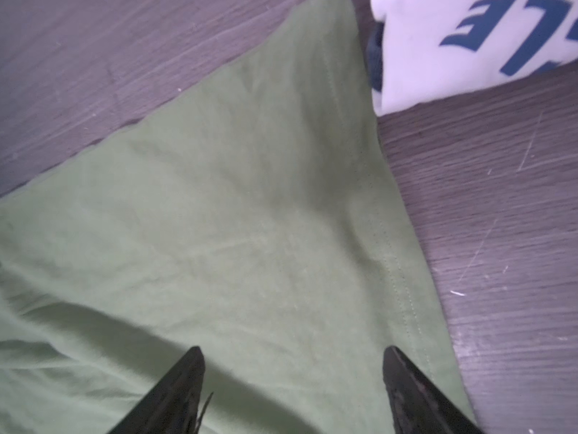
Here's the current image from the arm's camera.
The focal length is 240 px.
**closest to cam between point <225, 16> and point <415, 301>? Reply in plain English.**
Between point <225, 16> and point <415, 301>, the one that comes first in depth is point <415, 301>.

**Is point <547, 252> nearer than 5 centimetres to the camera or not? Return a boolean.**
false

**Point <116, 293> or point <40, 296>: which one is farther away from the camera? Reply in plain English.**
Of point <116, 293> and point <40, 296>, the more distant from the viewpoint is point <40, 296>.

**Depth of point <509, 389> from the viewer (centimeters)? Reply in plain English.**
The distance from the camera to point <509, 389> is 12.9 centimetres.

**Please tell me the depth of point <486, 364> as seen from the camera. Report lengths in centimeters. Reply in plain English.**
The estimated depth of point <486, 364> from the camera is 13.2 centimetres.

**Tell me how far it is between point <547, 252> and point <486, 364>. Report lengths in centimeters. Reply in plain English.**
A string stretched from point <547, 252> to point <486, 364> would measure 6.6 centimetres.

